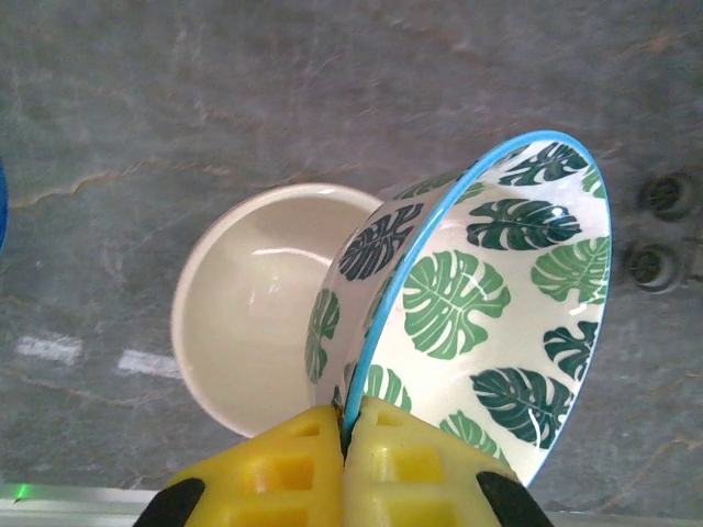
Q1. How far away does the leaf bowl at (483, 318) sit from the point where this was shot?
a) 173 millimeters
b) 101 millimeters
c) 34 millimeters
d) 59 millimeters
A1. a) 173 millimeters

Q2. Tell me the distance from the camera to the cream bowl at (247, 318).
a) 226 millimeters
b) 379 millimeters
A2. a) 226 millimeters

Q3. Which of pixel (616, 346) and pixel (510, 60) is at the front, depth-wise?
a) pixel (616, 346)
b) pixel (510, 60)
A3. b) pixel (510, 60)

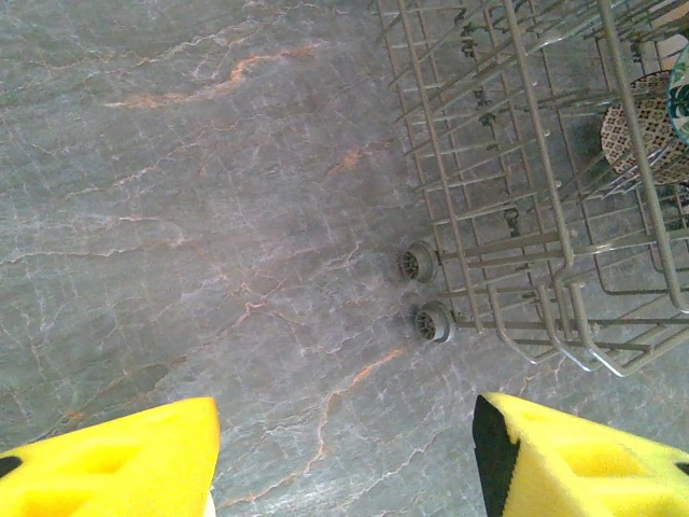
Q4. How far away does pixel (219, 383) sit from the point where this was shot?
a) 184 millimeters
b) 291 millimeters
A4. b) 291 millimeters

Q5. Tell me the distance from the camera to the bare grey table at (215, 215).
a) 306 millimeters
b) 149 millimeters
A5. a) 306 millimeters

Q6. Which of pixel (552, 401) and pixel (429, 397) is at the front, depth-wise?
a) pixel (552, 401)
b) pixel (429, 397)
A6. b) pixel (429, 397)

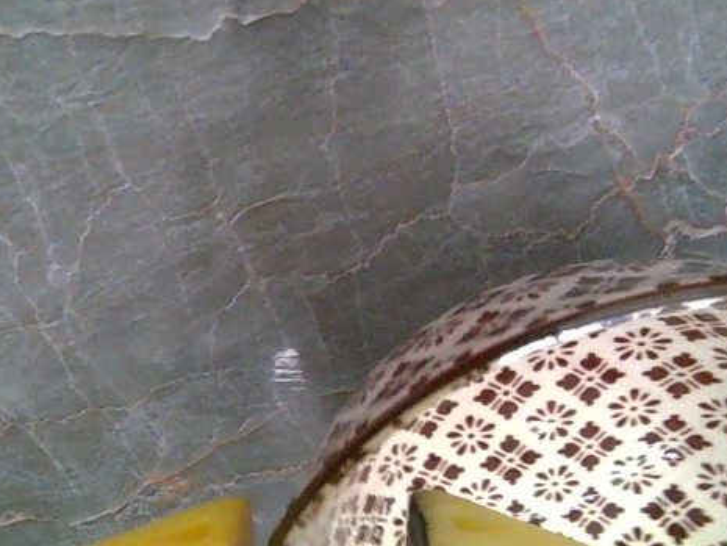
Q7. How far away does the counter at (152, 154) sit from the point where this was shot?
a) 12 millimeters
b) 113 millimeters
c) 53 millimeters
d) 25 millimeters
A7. b) 113 millimeters

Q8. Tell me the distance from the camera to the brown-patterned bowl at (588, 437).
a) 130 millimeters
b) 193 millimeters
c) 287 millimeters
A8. a) 130 millimeters

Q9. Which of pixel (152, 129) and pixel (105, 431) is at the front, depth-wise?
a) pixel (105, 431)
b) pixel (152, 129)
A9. b) pixel (152, 129)

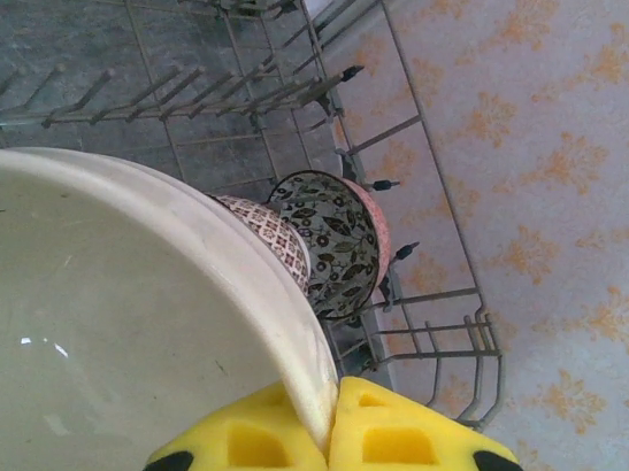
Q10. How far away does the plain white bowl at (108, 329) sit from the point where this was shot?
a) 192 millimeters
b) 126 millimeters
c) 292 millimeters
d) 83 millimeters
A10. b) 126 millimeters

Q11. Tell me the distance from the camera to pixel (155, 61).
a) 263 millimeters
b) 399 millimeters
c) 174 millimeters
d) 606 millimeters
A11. b) 399 millimeters

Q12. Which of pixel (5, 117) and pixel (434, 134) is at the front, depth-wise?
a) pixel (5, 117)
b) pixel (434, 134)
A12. a) pixel (5, 117)

